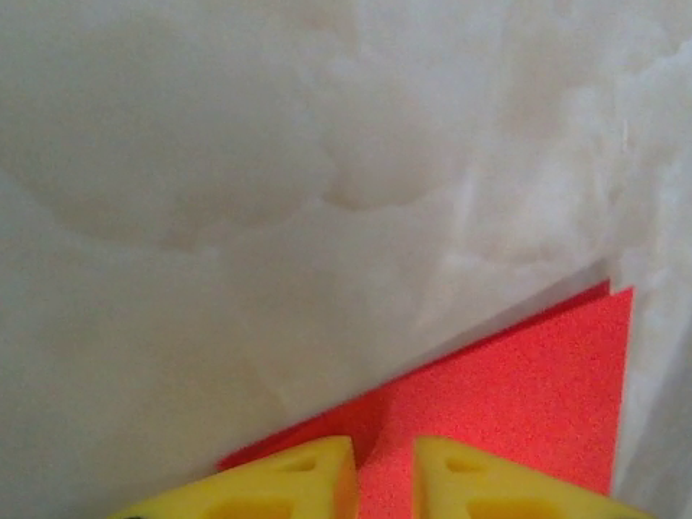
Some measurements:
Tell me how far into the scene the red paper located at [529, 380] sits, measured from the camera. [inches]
Close to 4.8 in.
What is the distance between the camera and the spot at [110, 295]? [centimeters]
Roughly 6.9 cm.
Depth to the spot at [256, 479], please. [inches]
It's 2.9 in away.
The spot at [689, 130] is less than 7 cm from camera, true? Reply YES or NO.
NO
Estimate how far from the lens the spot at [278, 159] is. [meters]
The spot at [278, 159] sits about 0.077 m away.
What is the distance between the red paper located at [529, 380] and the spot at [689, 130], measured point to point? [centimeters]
It's about 7.8 cm.
